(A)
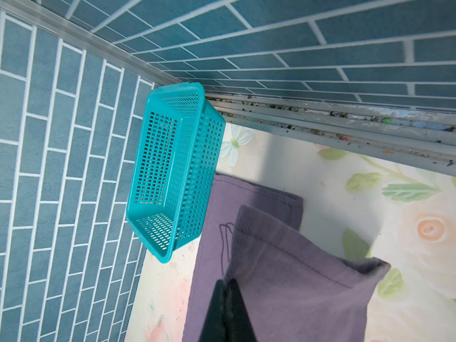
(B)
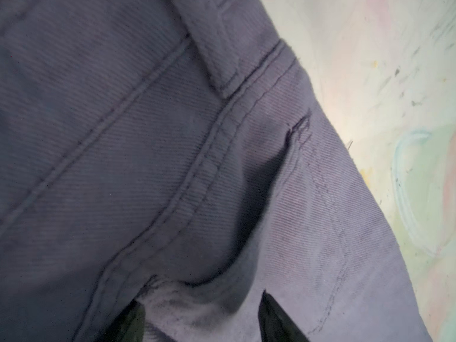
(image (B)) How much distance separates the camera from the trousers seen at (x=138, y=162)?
~7.5 centimeters.
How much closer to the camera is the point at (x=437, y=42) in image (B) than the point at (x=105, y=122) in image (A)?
29.1 centimeters.
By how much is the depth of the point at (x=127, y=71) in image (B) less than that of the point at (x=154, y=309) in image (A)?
52.5 centimeters.
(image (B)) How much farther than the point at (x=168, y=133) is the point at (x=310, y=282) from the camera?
~6.8 centimeters.
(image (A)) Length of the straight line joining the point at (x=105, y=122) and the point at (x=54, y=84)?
~12.0 centimeters.
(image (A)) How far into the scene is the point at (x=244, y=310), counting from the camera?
~7.2 centimeters.
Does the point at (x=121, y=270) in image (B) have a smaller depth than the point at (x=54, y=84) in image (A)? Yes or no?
Yes.
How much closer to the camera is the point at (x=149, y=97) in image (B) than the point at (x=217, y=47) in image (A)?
20.6 centimeters.
